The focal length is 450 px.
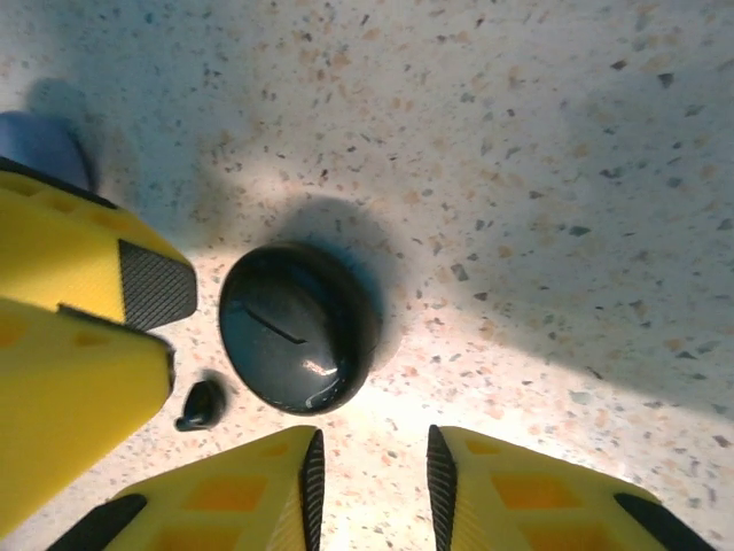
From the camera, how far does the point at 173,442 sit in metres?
0.19

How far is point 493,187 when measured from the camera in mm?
101

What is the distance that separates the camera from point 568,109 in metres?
0.09

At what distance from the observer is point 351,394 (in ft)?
0.38

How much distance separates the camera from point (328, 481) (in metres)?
0.15

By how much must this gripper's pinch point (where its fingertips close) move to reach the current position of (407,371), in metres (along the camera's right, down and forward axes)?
(0.009, -0.009, 0.032)

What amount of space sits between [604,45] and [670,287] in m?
0.05

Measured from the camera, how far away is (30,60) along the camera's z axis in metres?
0.17

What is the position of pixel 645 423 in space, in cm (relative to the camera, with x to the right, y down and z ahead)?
(6.1, 3.2, 9.9)

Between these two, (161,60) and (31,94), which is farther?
(31,94)

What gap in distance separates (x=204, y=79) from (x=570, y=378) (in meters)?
0.13

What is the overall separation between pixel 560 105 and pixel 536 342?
53 millimetres

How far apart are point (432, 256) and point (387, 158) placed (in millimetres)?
27

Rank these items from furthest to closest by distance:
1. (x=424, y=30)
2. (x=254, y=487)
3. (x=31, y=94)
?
(x=31, y=94)
(x=424, y=30)
(x=254, y=487)

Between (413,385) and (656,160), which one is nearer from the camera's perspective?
(656,160)

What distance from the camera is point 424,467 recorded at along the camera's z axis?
5.17 inches

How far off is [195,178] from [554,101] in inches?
4.26

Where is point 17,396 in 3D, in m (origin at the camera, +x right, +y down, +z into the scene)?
(-0.052, 0.017, 0.066)

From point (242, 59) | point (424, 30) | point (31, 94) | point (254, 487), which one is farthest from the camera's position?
point (31, 94)

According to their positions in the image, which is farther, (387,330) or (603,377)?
(387,330)

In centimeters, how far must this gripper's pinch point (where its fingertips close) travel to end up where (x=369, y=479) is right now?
5.8

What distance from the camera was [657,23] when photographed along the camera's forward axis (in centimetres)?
8.0

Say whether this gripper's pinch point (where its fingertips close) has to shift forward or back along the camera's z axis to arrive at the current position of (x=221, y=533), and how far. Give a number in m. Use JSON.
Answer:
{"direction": "back", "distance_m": 0.037}

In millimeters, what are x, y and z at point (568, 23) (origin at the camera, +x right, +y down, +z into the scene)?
(39, -50, 86)

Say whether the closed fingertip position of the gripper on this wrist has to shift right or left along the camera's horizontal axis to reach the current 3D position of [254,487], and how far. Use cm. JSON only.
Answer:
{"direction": "left", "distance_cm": 1.9}

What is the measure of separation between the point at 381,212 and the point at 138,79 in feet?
0.32

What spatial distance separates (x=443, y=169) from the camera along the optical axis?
10.6 centimetres
